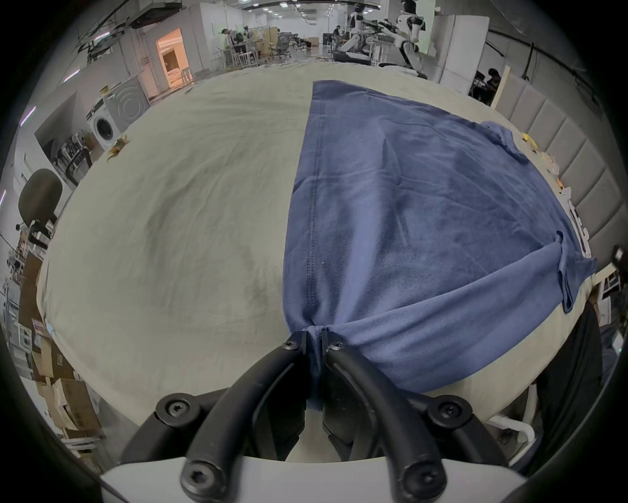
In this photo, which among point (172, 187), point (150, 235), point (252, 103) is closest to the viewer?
point (150, 235)

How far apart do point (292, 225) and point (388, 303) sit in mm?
88

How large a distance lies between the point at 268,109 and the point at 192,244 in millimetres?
230

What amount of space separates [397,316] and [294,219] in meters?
0.10

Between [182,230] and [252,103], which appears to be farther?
[252,103]

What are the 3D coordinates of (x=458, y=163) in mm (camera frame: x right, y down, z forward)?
(186, -114, 175)

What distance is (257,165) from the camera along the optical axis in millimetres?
164

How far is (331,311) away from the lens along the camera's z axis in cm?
11.4

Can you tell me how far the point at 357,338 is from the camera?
100 mm

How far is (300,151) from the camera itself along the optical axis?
17.2 centimetres

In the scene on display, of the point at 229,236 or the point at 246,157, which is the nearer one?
the point at 229,236

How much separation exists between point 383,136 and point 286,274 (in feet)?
0.64

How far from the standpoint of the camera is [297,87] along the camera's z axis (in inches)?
10.92

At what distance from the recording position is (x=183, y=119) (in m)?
0.25

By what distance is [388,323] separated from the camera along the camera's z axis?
0.10m

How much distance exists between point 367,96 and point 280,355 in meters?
0.39

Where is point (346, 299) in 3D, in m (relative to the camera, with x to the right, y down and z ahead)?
(0.021, 0.031, 0.117)

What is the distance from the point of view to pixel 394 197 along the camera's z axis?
0.15 metres

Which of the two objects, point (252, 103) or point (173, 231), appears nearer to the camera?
point (173, 231)

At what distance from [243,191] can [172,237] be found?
81 millimetres

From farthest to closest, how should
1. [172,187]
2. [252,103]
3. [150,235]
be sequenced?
[252,103]
[172,187]
[150,235]

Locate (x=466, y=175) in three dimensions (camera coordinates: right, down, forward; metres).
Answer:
(0.190, -0.097, 0.169)

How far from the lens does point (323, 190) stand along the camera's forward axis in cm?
15.0
